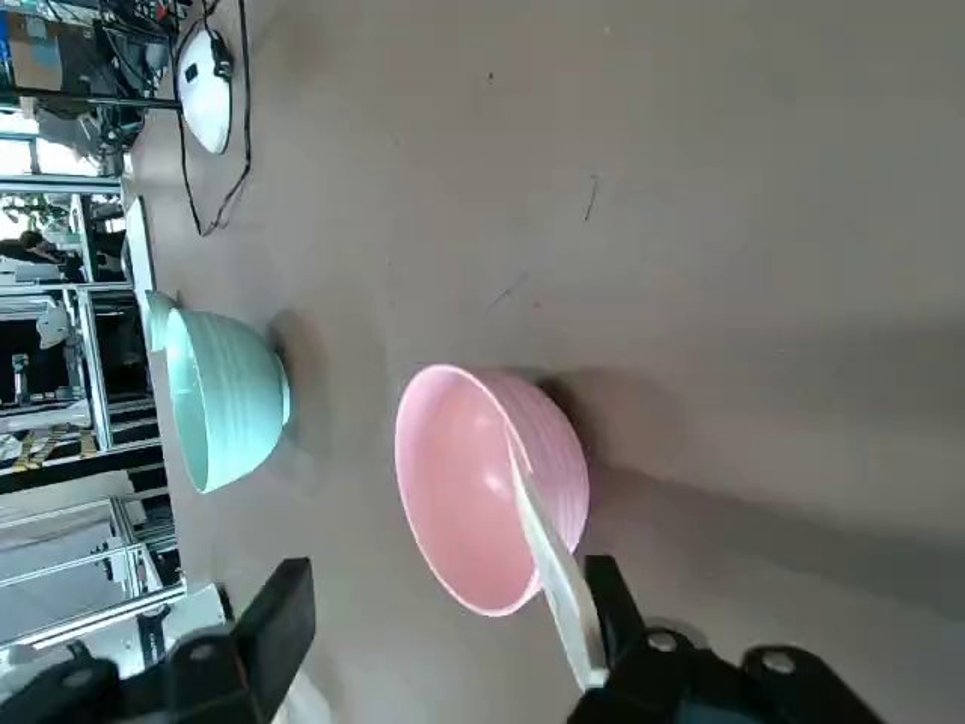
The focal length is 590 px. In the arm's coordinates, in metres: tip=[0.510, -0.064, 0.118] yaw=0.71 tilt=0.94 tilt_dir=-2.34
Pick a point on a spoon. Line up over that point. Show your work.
Spoon: pixel (551, 579)
Going straight down, the gripper lands at: (559, 527)
Offset right in the picture ~ 0.006 m
Offset up in the picture ~ -0.012 m
Picture right, in the arm's axes = (cos(yaw), sin(yaw)) = (cos(0.71), sin(0.71)) = (0.758, 0.652)
Picture up, in the arm's axes = (-sin(yaw), cos(yaw)) = (-0.652, 0.758)
Move = offset right * picture right + offset up * picture up = 0.006 * (0.758, 0.652) + (-0.012) * (-0.652, 0.758) = (0.012, -0.005) m
New position = tip + move = (0.510, -0.064) + (0.012, -0.005) = (0.522, -0.069) m
Length of the move = sqrt(0.012**2 + (-0.005)**2) = 0.013 m
Already lined up (within 0.02 m)? 0.013 < 0.02, so yes
